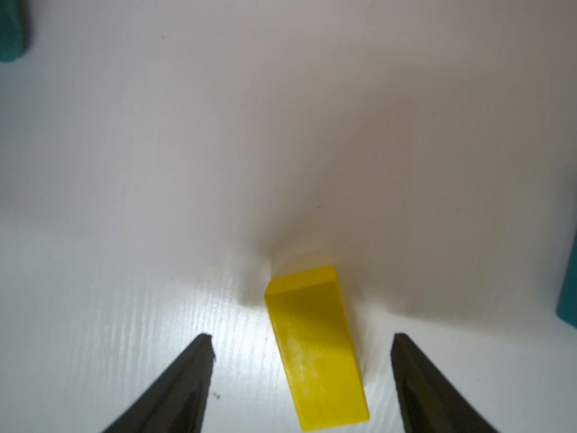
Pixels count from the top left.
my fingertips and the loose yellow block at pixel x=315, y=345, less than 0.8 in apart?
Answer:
yes
